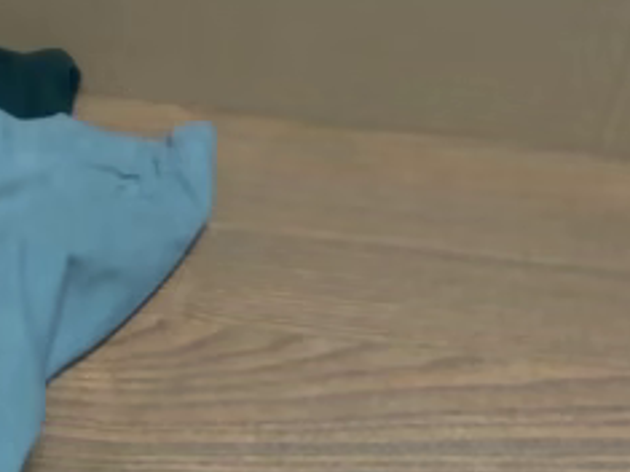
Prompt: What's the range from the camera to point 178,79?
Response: Point 178,79 is at a depth of 606 millimetres.

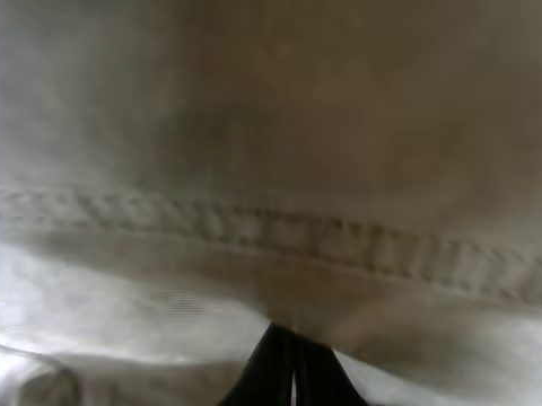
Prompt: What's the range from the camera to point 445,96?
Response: Point 445,96 is at a depth of 79 millimetres.

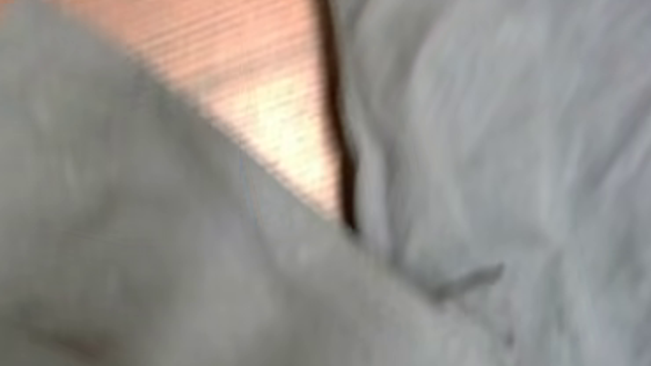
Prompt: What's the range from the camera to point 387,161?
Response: Point 387,161 is at a depth of 243 millimetres.

